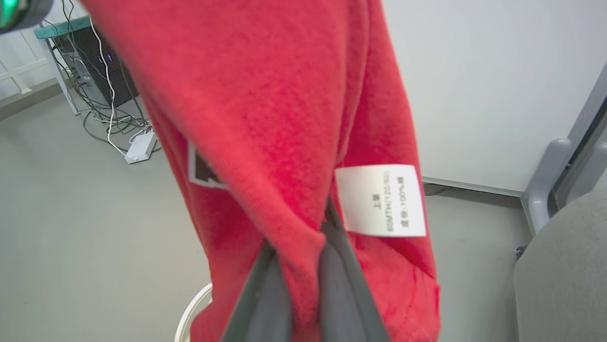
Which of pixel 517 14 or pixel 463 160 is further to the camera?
pixel 463 160

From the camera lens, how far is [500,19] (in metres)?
0.441

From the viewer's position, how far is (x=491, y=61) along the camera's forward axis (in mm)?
484

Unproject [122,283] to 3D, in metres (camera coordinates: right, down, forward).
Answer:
(-0.460, 0.286, 0.648)

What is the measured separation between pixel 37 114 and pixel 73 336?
1.940 m

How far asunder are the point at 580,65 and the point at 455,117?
0.222 meters

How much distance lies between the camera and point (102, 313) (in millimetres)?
592

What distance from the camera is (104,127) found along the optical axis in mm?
1406

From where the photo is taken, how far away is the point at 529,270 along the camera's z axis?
38.2cm

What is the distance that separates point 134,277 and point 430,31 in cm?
88.8

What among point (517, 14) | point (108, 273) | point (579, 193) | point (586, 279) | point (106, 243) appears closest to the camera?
point (586, 279)

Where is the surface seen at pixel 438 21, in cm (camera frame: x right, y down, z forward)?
(25.5, -28.3, 48.0)

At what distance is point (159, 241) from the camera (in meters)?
0.741

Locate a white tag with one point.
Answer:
(379,200)

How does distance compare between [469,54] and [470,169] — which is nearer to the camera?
[469,54]

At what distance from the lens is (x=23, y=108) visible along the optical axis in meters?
1.844

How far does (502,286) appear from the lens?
52.9 cm

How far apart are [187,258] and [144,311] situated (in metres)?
0.148
